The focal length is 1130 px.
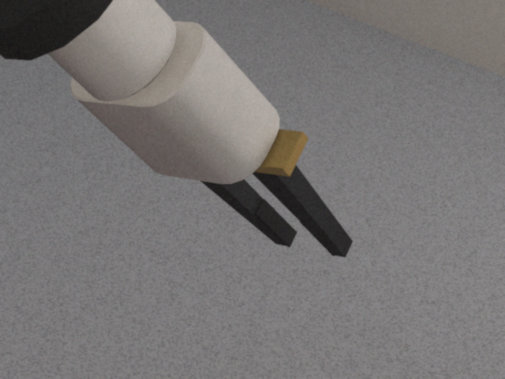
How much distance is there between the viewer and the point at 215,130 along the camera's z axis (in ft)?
1.488

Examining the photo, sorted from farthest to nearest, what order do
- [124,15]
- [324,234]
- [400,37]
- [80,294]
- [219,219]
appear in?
[400,37], [219,219], [80,294], [324,234], [124,15]

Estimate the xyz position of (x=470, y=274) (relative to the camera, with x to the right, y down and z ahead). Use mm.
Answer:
(471, 183, 2445)

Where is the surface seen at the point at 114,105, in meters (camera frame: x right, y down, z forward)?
(-0.055, -0.034, 0.454)

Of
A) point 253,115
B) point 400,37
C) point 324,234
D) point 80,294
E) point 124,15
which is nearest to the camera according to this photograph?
point 124,15

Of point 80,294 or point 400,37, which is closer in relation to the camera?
point 80,294

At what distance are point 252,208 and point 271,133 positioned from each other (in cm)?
8.0

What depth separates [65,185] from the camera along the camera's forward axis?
105.67 inches

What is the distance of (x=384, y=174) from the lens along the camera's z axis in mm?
2778

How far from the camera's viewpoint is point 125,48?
429 mm

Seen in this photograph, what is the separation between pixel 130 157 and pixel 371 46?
0.950m

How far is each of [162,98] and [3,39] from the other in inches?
2.57

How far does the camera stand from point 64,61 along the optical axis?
0.432m

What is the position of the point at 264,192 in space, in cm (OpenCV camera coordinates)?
(2.9, 0.7, 269.1)

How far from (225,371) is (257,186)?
0.662 meters

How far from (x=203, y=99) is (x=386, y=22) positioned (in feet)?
10.185

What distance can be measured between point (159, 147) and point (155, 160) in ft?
0.062

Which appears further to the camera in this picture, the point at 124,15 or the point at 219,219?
the point at 219,219

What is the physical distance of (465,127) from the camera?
117.95 inches

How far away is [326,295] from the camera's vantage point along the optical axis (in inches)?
93.03

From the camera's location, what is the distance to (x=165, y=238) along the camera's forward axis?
251.4 cm

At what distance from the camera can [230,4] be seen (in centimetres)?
362.2

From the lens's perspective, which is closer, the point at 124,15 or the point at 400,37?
the point at 124,15
